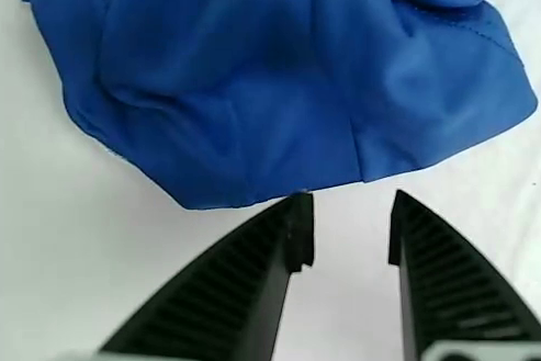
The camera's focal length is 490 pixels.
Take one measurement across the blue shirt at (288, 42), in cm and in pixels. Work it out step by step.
Actual size ≈ 14.8 cm
Edges: (46, 42), (511, 42)
Size in pixels = 511 - 46 = 465 px
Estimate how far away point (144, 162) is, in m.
0.181
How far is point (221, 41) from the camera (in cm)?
14.8
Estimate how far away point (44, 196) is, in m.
0.213
